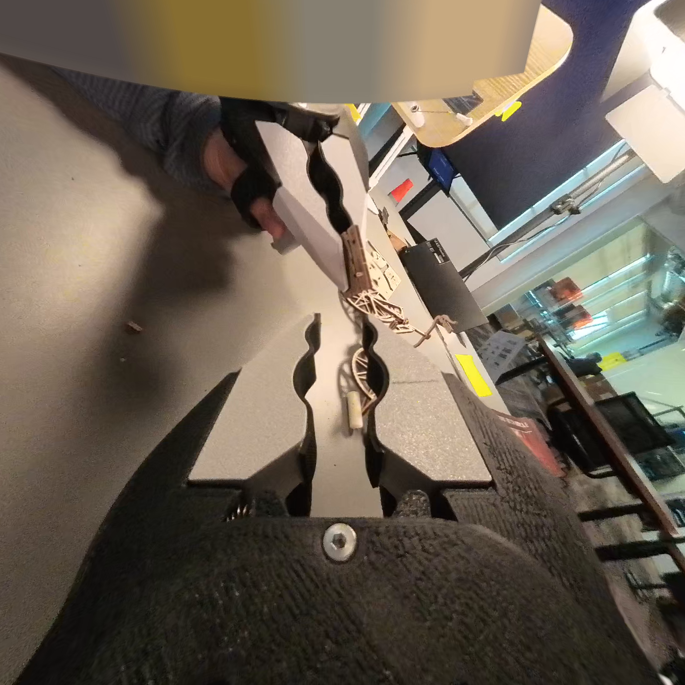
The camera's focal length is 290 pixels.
Operator: Nearer to camera: the white peg at (354, 409), or the black box at (441, 282)?
[A] the white peg
[B] the black box
Robot: A
Operator: Estimate the distance from the camera to the spot at (130, 392).
[A] 60 millimeters
[B] 29 millimeters
[C] 124 millimeters
Robot: C
Operator: When you look at this picture and think about how far things are from the camera, which would you say is nearer, the spot at (615, 236) or the spot at (539, 217)?
[A] the spot at (615, 236)
[B] the spot at (539, 217)
Robot: B
